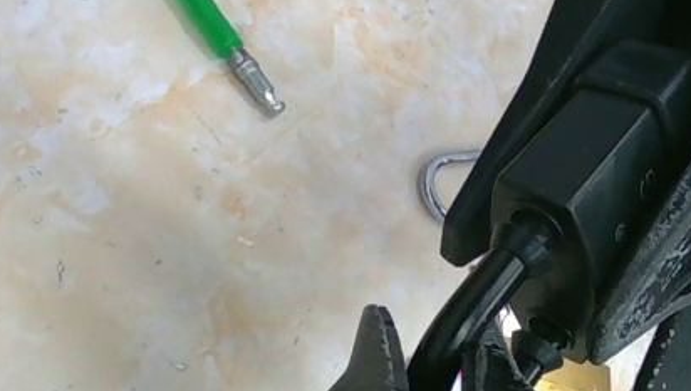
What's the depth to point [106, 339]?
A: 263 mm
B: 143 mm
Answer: A
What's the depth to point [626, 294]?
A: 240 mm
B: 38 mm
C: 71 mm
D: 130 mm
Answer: D
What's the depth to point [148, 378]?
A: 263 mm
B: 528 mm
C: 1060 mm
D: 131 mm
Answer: A
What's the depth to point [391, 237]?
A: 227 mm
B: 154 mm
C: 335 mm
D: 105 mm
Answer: C
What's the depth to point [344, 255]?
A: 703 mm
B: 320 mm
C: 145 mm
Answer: B
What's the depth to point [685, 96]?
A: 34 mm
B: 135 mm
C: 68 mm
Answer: B
